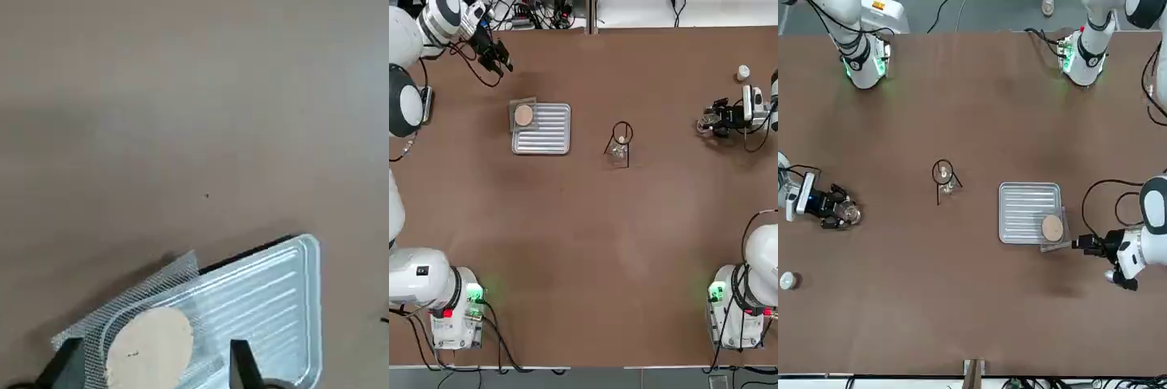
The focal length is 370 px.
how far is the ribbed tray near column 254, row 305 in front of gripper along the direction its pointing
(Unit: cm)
About 21.3 centimeters.
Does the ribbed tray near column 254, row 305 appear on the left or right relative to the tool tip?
Right.
